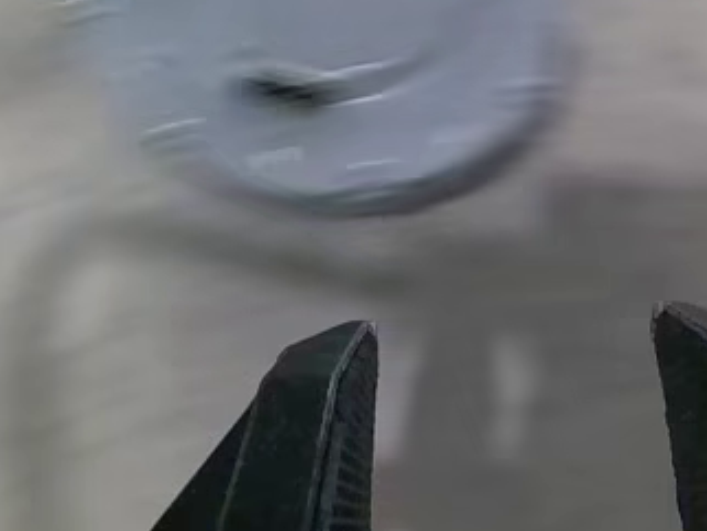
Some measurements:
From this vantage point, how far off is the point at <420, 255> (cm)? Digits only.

14.0

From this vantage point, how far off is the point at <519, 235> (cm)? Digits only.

14.0

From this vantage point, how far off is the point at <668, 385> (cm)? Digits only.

9.2

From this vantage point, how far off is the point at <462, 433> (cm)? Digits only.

12.8

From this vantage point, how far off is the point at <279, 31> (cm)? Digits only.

14.8

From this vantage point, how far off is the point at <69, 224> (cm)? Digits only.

14.7

